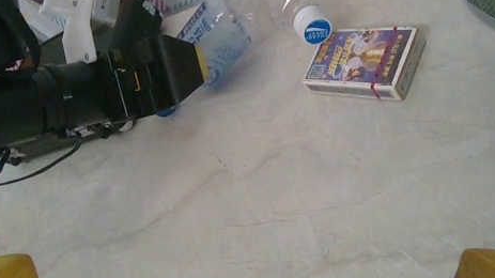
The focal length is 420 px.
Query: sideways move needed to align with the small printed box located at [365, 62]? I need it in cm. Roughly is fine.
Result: 10 centimeters right.
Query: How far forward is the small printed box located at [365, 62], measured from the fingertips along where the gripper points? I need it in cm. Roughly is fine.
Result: ~26 centimeters.
